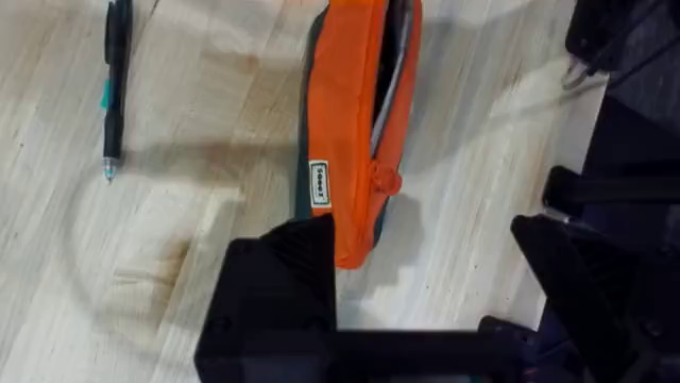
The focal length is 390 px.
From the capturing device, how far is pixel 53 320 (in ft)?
0.956

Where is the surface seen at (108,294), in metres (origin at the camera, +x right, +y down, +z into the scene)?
(-0.178, 0.077, 0.301)

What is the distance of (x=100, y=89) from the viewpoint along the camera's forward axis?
300 millimetres

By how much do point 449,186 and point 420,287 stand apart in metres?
0.103

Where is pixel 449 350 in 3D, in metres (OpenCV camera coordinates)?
(0.029, 0.040, 0.101)

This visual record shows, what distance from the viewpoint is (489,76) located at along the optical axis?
395 millimetres

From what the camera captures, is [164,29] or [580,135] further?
[580,135]

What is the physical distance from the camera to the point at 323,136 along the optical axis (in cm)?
28.8

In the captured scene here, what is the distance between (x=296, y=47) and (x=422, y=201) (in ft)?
0.600

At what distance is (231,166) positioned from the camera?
1.070 feet

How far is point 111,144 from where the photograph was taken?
294 millimetres

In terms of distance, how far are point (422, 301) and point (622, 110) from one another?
1.574 m

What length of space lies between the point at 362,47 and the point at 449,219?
0.655 ft

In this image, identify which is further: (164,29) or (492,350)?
(164,29)

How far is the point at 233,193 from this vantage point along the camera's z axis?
0.326 meters

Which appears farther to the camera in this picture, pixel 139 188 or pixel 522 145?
pixel 522 145

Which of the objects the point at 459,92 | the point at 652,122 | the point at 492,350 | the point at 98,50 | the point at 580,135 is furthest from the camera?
the point at 652,122

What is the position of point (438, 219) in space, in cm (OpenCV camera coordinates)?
(9.9, 2.4, 37.8)

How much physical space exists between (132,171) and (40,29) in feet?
0.402

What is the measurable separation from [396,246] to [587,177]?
8.30 inches

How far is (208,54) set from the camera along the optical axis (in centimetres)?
32.2

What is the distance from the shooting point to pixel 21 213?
28.6 cm

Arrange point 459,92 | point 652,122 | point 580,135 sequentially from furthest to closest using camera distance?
point 652,122 > point 580,135 > point 459,92
